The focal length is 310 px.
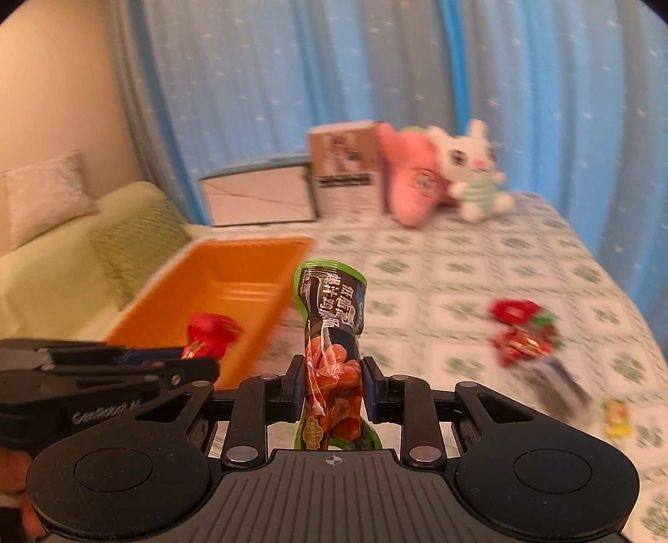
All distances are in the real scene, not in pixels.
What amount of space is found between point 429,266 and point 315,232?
0.245m

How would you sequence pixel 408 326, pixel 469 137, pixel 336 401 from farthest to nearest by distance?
1. pixel 469 137
2. pixel 408 326
3. pixel 336 401

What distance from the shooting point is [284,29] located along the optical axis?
0.695 meters

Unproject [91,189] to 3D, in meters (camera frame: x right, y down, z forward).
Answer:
(-1.227, -0.502, 1.173)

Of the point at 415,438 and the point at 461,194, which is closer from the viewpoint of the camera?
the point at 415,438

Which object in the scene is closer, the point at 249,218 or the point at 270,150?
the point at 249,218

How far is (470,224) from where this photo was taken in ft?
1.713

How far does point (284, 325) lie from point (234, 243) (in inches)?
6.52

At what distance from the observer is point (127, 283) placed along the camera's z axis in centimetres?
109.3

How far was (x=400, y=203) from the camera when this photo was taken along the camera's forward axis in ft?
1.763

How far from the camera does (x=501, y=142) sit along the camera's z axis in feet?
1.961

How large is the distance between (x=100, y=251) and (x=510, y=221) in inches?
56.02

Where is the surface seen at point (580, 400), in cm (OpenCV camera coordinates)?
(21.6, 9.8, 19.5)

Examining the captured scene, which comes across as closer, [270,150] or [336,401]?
[336,401]

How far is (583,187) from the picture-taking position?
57.7 centimetres

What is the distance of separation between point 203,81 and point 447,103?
3.070 feet

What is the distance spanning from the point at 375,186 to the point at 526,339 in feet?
1.358

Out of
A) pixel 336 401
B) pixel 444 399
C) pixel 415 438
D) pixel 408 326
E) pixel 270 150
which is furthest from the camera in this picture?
pixel 270 150

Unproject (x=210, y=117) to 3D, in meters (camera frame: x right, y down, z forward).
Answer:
(-0.491, -0.686, 1.048)

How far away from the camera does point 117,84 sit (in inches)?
42.64

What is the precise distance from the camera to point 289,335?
370 mm

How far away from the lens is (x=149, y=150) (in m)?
1.262

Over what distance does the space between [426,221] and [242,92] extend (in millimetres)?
810
